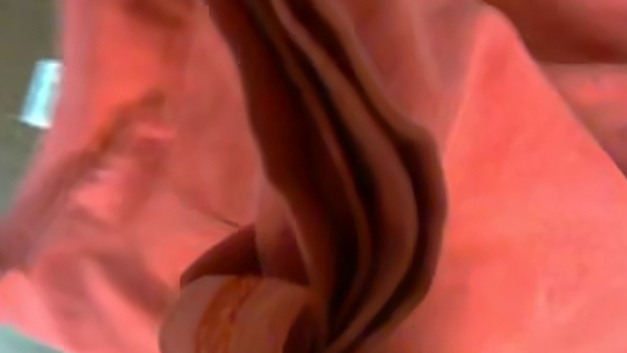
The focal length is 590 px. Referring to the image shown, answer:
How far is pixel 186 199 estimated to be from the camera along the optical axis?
0.25 metres

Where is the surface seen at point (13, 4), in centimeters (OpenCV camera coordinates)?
(-15.1, -8.7, 29.1)

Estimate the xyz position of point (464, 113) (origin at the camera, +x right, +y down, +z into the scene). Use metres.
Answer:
(0.054, -0.023, 0.216)

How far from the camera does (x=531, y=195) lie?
22.5 centimetres

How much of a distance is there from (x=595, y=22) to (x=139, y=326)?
236mm

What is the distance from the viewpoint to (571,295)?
0.23 metres

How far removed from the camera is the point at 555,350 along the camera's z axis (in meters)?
0.24

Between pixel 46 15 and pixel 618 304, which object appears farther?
pixel 46 15

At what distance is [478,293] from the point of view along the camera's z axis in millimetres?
229

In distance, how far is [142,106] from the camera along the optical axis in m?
0.26

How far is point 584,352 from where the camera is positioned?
24.3 centimetres

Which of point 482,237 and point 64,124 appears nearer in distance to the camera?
point 482,237

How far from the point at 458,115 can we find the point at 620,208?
0.08 metres

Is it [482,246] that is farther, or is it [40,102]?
[40,102]

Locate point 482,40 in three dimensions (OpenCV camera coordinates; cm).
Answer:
(6.1, -4.9, 21.8)

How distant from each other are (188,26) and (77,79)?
7.0 cm

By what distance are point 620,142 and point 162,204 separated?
0.19m

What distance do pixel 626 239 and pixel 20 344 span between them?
0.969 feet

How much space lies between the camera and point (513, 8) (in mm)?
248

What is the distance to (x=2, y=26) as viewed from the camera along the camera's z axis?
293 millimetres
